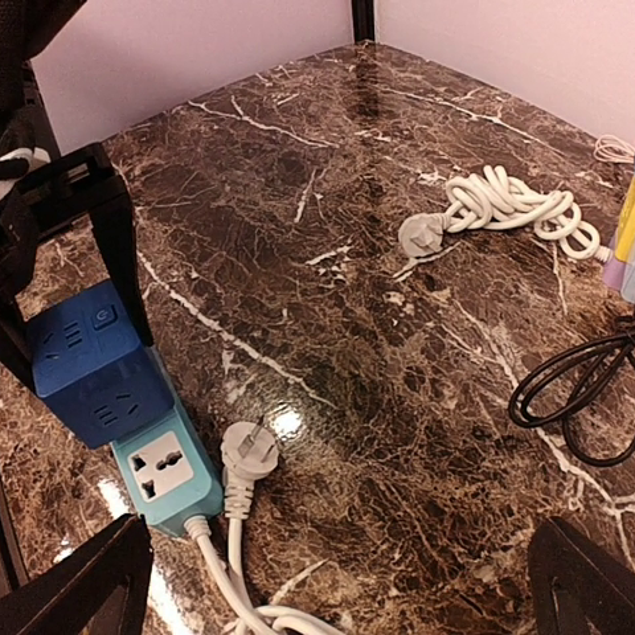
Is the gripper going to be short of the blue cube socket at (x=102, y=382) even after moving 5 cm in the direction it points?
A) Yes
B) No
A)
From the jaws, how far left or right is the blue cube socket at (x=102, y=382)?
A) 11.5 cm to the left
B) 11.5 cm to the right
A)
